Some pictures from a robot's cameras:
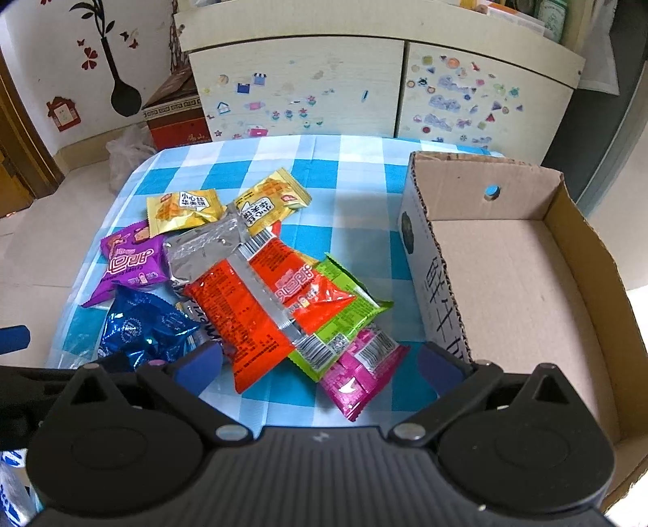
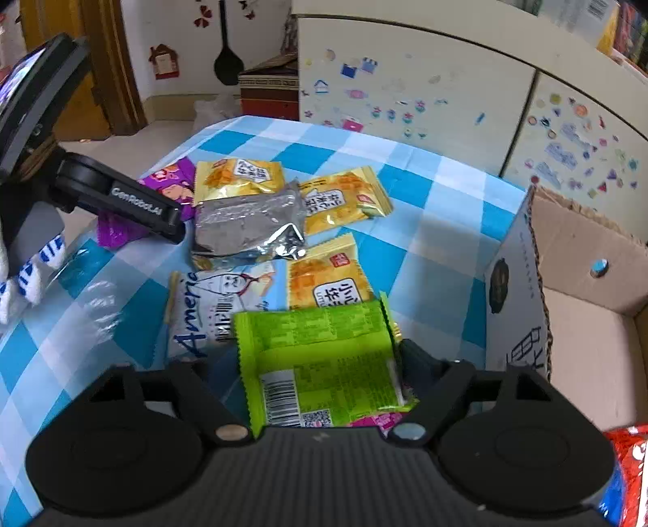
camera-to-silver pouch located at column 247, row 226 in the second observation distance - 0.20 m
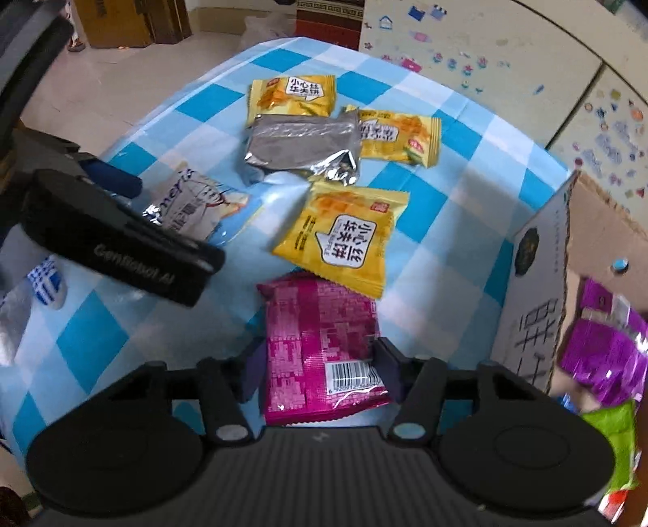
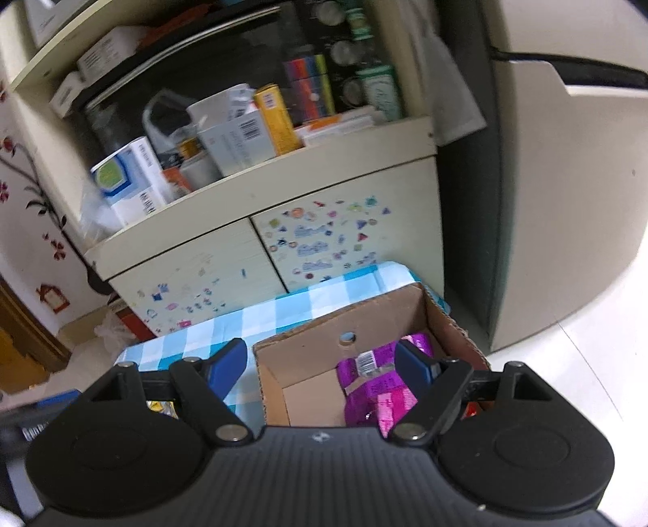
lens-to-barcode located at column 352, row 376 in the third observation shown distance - 0.13 m
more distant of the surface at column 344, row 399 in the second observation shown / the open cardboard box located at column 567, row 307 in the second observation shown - the open cardboard box located at column 567, row 307 in the second observation shown
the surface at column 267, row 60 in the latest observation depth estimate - 0.34 m
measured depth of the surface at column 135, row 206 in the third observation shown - 0.20 m
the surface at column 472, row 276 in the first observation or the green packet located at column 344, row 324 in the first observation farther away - the surface at column 472, row 276 in the first observation
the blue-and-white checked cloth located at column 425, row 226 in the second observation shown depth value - 0.24 m
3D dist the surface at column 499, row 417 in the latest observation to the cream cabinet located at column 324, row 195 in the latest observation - 0.36 m
